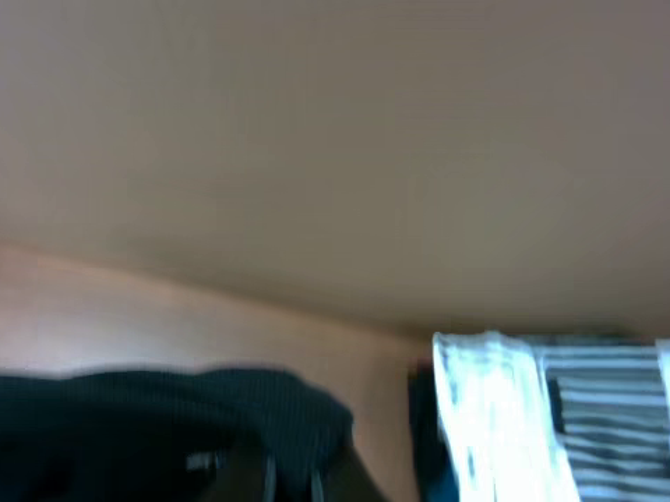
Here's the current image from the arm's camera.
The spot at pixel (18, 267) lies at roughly 75 cm from the camera.
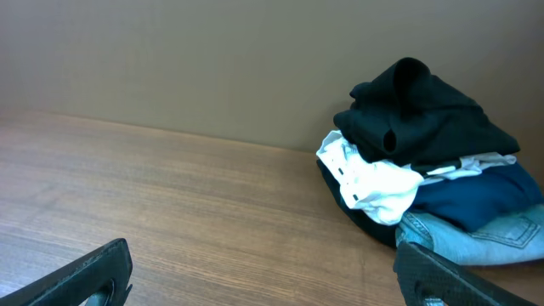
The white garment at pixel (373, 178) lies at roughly 37 cm from the camera.
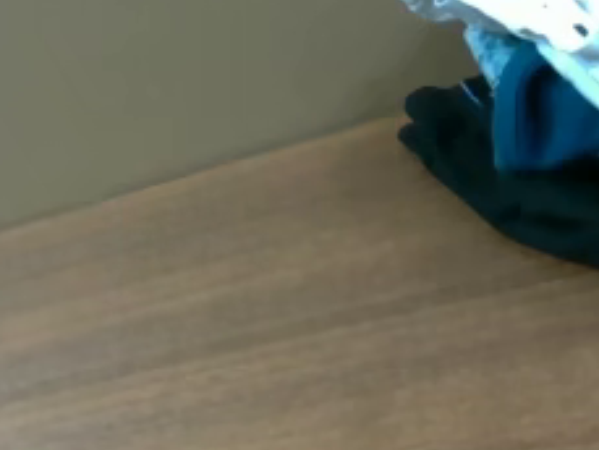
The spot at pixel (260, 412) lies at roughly 40 cm from the camera.
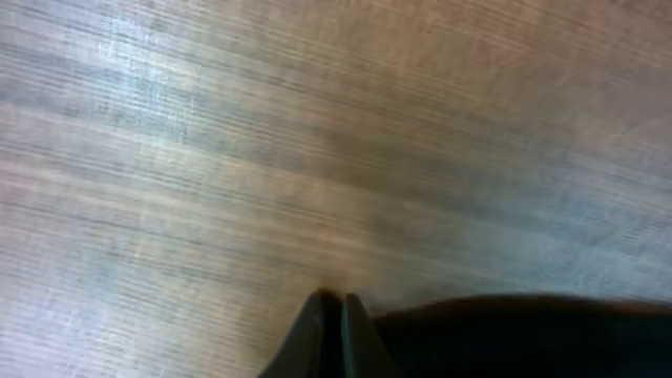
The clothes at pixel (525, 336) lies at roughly 11 cm from the camera.
